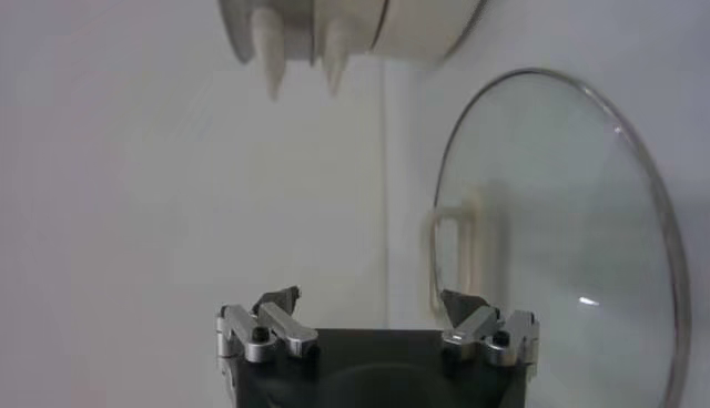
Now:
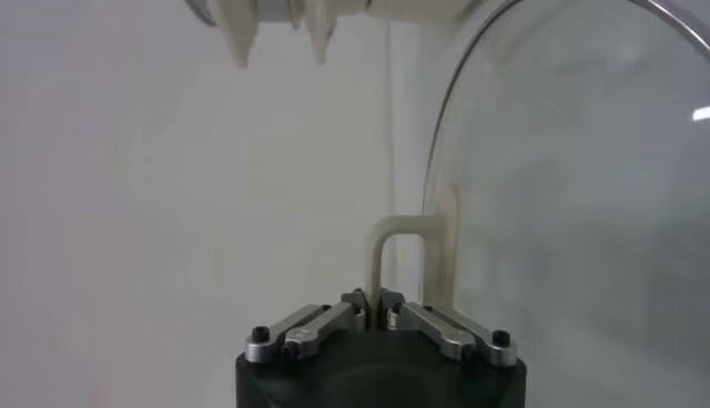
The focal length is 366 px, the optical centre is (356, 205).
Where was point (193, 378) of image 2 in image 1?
[212, 352]
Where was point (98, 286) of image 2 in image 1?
[127, 273]
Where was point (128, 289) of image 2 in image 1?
[154, 275]
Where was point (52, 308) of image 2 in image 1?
[88, 292]
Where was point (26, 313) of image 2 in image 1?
[65, 296]
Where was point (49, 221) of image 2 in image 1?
[84, 215]
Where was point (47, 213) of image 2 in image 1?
[82, 208]
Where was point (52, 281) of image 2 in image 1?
[87, 268]
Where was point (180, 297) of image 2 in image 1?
[200, 282]
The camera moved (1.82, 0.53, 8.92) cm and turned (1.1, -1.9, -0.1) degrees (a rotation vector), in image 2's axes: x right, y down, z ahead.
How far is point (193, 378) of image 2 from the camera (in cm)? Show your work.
Match in image 1: (212, 352)
Lens distortion: small
Without the rotation = (212, 352) rotated by (-1.1, 1.9, 0.1) degrees = (225, 358)
Disparity in x = 225 - 193 = 32 px
Pixels from centre = 225 - 356 = -131 px
Depth = (focal length · move right - pixels from centre · move ahead) / disparity = (366 · 1.82 - (-131) · 8.92) / 32 = (666.12 - (-1168.52)) / 32 = 1834.64 / 32 = 57.3 cm
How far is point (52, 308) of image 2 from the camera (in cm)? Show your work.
Match in image 1: (88, 292)
Lens distortion: small
Without the rotation = (88, 292) rotated by (-1.1, 1.9, 0.1) degrees = (105, 297)
Disparity in x = 105 - 52 = 53 px
Pixels from centre = 105 - 356 = -251 px
Depth = (focal length · move right - pixels from centre · move ahead) / disparity = (366 · 1.82 - (-251) · 8.92) / 53 = (666.12 - (-2238.92)) / 53 = 2905.04 / 53 = 54.8 cm
